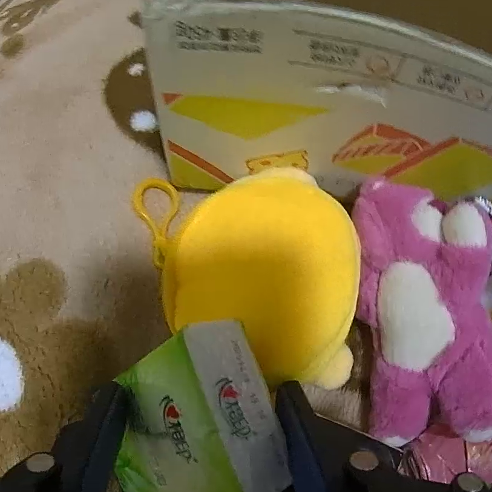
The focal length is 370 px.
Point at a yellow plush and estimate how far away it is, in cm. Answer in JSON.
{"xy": [268, 253], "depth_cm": 13.2}
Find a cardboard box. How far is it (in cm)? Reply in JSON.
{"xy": [342, 48], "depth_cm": 8.7}
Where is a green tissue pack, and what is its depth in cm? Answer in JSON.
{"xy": [204, 436], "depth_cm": 9.4}
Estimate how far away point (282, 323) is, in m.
0.124
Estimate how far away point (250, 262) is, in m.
0.134
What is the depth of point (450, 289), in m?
0.119
